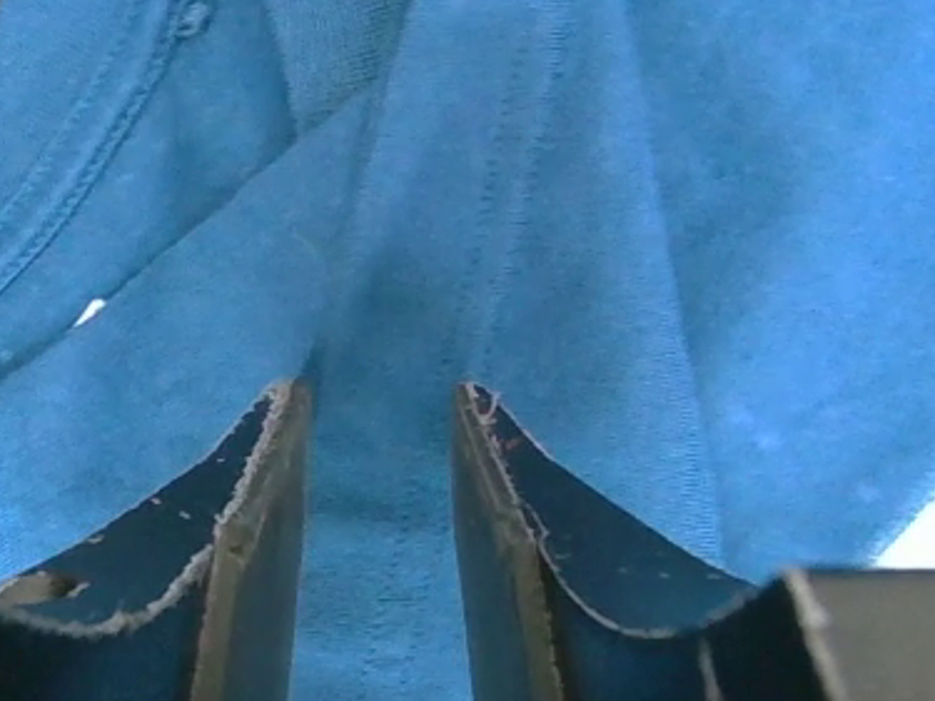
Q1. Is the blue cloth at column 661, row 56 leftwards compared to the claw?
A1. No

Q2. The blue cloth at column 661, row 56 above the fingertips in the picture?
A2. Yes.

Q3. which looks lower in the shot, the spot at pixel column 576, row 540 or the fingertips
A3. In the shot, the spot at pixel column 576, row 540 appears lower than the fingertips.

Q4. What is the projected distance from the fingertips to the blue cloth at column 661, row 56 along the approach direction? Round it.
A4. Roughly 4 cm ahead of the tips.

